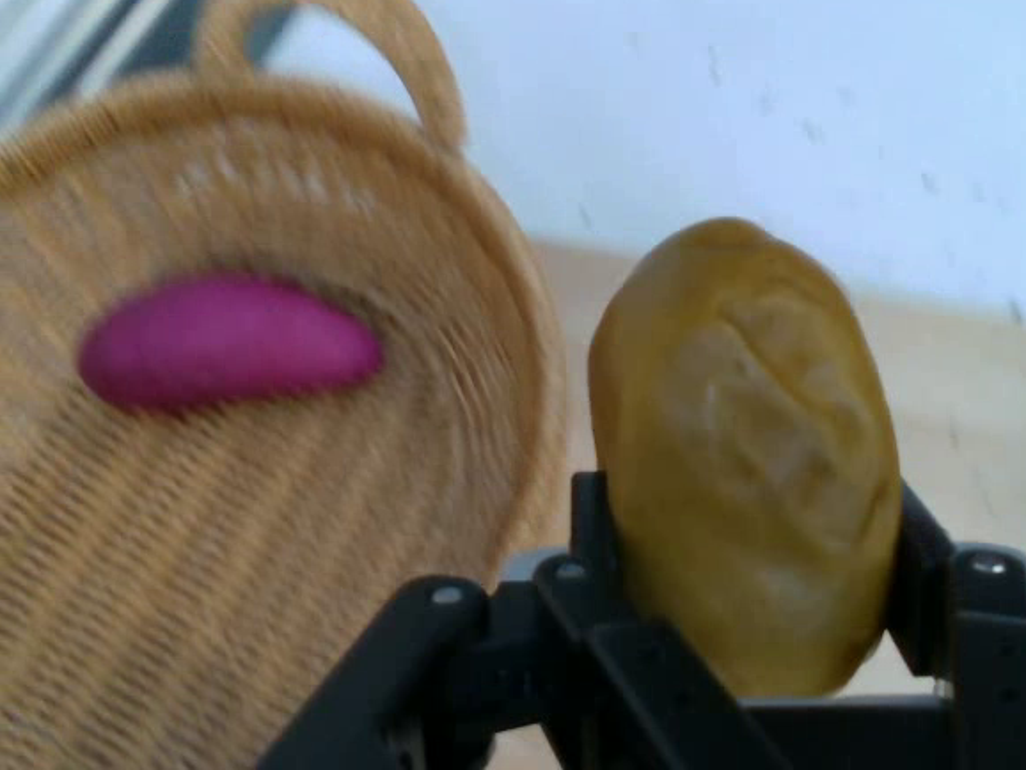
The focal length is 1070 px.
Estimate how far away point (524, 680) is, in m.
0.133
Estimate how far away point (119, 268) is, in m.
0.432
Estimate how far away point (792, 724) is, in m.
0.111
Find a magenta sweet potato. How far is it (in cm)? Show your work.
Pixel: (226, 341)
Opposite edges: (79, 360), (357, 319)
Apparent size = √((357 − 79)² + (360 − 319)²) = 281 px
Actual size ≈ 10.6 cm
Depth = focal length × actual size ÷ apparent size = 1070 × 10.6 ÷ 281 = 40.4 cm
